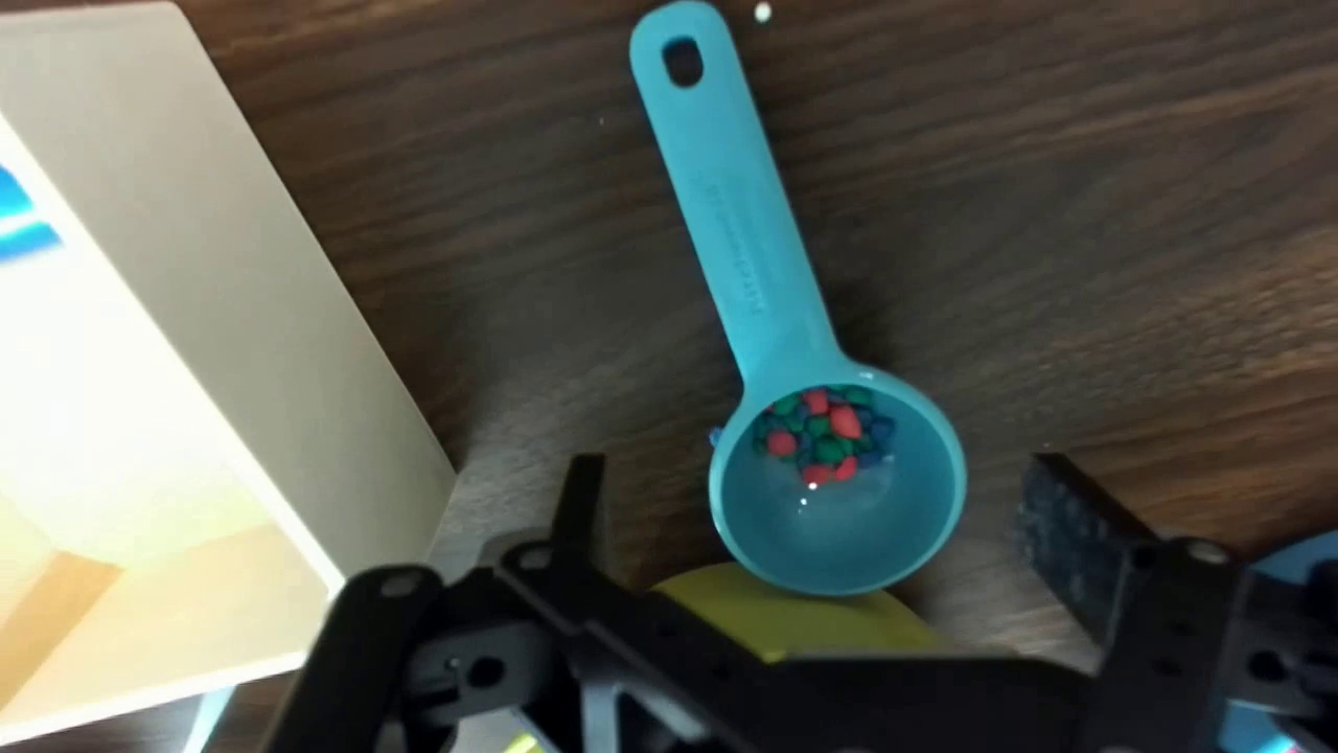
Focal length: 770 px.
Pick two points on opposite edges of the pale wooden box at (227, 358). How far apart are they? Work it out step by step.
Physical size ≈ 13.4 cm
Endpoints: (227, 91), (227, 684)
Size in pixels = 684 − 91 = 593 px
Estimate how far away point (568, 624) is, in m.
0.097
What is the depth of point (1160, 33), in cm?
16.5
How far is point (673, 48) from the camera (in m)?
0.165
